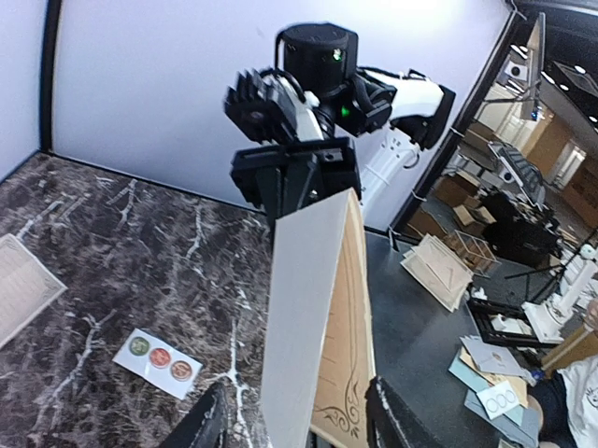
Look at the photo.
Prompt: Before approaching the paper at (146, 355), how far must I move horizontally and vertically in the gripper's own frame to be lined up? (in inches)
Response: The alignment correction needed for the paper at (146, 355) in the gripper's own frame is 8.3 in left and 9.7 in down.

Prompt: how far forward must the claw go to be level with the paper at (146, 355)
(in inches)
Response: Measured along the approach axis, the fingertips are short of the paper at (146, 355) by 9.0 in.

